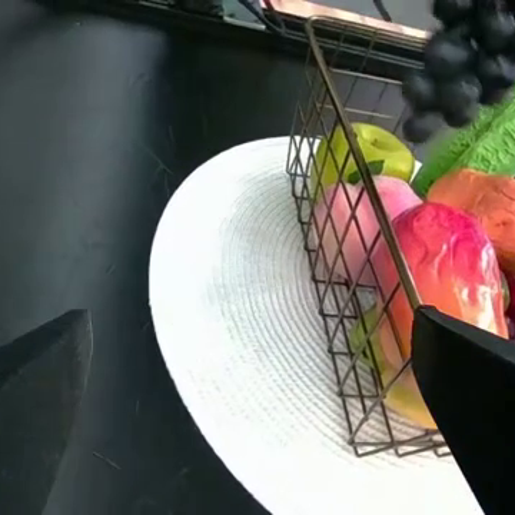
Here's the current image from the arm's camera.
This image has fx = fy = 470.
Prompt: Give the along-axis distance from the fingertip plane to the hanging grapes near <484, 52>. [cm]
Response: 15.7 cm

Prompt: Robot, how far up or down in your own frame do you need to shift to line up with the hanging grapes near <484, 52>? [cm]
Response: up: 7.0 cm

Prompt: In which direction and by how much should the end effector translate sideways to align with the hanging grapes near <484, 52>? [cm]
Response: right: 12.4 cm

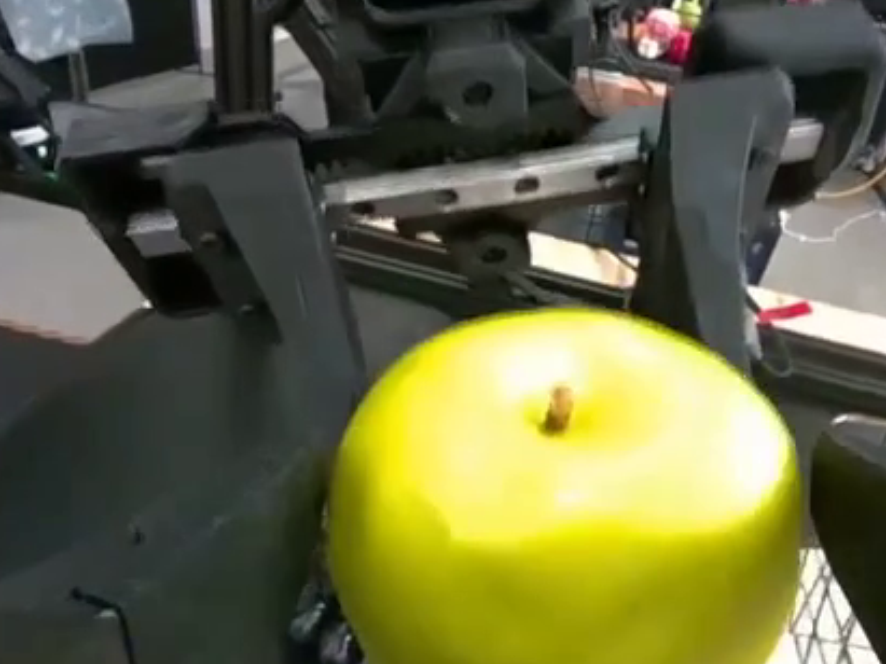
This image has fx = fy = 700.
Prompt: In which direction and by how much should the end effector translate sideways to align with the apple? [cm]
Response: left: 0.5 cm

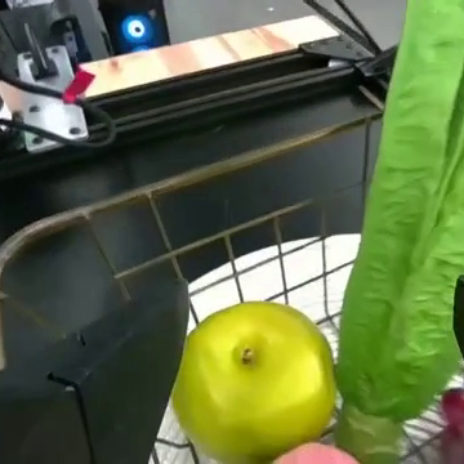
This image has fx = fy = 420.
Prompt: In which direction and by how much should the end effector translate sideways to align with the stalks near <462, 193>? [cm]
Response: right: 5.5 cm

